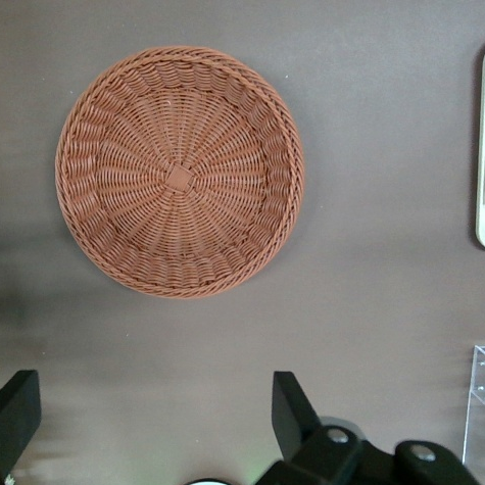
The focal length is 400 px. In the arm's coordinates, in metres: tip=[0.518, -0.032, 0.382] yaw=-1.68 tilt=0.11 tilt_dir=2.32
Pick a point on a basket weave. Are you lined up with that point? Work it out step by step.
Basket weave: at (180, 158)
Going straight down, the gripper lands at: (197, 221)
Error right in the image ≈ -0.022 m
Error up in the image ≈ 0.080 m
Image right, in the arm's axes = (cos(yaw), sin(yaw)) = (cos(-1.68), sin(-1.68)) = (-0.109, -0.994)
Image up, in the arm's axes = (-sin(yaw), cos(yaw)) = (0.994, -0.109)
Move = error right · image right + error up · image up = -0.022 · (-0.109, -0.994) + 0.080 · (0.994, -0.109) = (0.082, 0.013) m
Goal = tip + move = (0.518, -0.032) + (0.082, 0.013) = (0.600, -0.019) m
Distance to move = √(0.082² + 0.013²) = 0.083 m
Lined up (within 0.02 m)? 0.083 ≥ 0.02, so no
